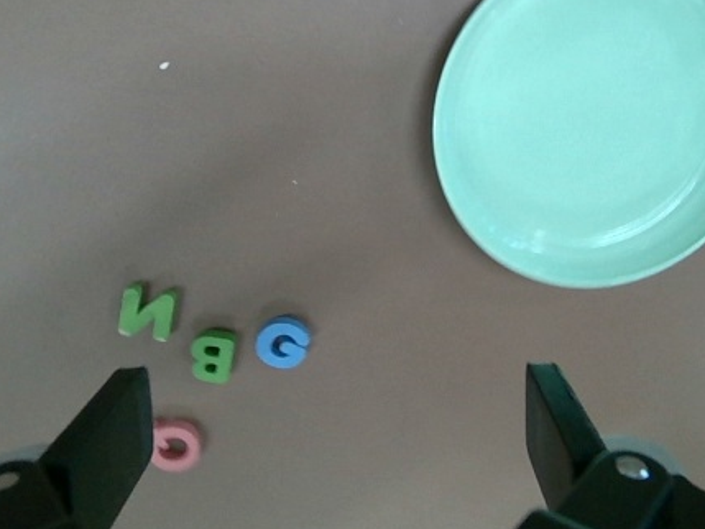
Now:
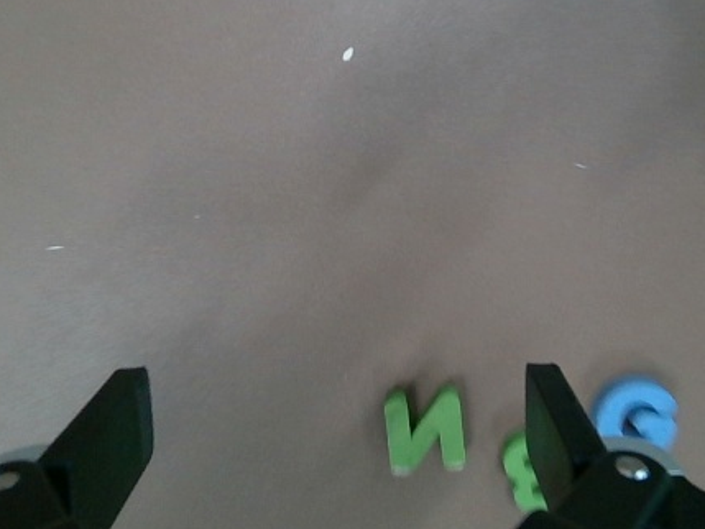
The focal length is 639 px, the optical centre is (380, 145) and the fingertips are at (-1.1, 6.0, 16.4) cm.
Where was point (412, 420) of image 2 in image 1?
[141, 304]
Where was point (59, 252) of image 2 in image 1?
out of view
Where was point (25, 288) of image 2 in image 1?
out of view
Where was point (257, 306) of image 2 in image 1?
[59, 204]
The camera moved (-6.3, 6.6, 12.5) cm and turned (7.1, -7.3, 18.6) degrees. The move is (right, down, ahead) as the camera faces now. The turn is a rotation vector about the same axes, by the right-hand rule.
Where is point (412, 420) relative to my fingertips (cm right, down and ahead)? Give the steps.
Match in image 1: (141, 304)
Lens distortion: small
Without the rotation = (141, 304) rotated by (-7.1, 7.3, -18.6) degrees = (296, 440)
Shift in x = 296 - 412 = -116 px
Pixels from centre = 296 - 380 = -84 px
Depth = (focal length * move right - pixels from centre * move ahead) / shift = (639 * (-6.3) - (-84) * 12.5) / (-116) = (-4025.7 - (-1050)) / (-116) = -2975.7 / (-116) = 25.7 cm
Right of the camera = (x - centre x) * depth / focal length = (412 - 380) * 25.7 / 639 = 1.3 cm
Down from the camera = (y - centre y) * depth / focal length = (420 - 145) * 25.7 / 639 = 11.1 cm
From the fingertips = (right, down, depth) - fingertips = (1.3, 11.1, 25.7) - (-1.1, 6.0, 16.4) = (2.4, 5.1, 9.3) cm
Between the fingers? no
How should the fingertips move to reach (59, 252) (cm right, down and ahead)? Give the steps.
Match in image 1: out of view, so can't triangulate
Depth ~ 24.3 cm
Right of the camera = (x - centre x) * depth / focal length = (59 - 380) * 24.3 / 639 = -12.2 cm
Down from the camera = (y - centre y) * depth / focal length = (252 - 145) * 24.3 / 639 = 4.1 cm
From the fingertips = (right, down, depth) - fingertips = (-12.2, 4.1, 24.3) - (-1.1, 6.0, 16.4) = (-11.1, -1.9, 7.9) cm
Between the fingers? no
